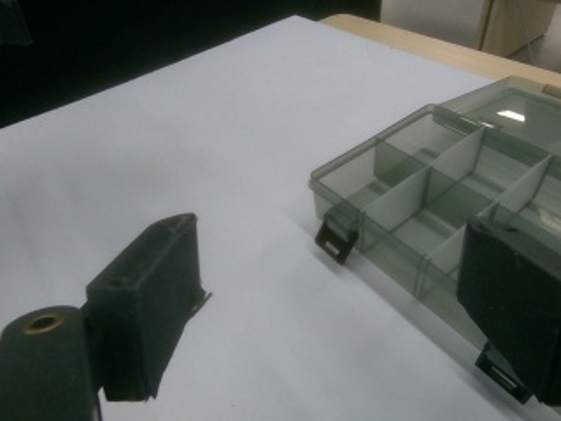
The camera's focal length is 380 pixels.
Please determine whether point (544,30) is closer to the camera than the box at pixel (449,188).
No

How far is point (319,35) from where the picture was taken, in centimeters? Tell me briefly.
Point (319,35) has a depth from the camera of 52.3 cm.

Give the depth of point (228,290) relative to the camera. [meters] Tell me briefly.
Along the camera's viewing axis, point (228,290) is 0.250 m out.

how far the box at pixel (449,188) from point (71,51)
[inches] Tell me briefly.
The estimated distance from point (71,51) to the box at pixel (449,188) is 20.3 in.

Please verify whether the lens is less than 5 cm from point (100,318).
No

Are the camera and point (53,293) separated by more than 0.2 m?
Yes

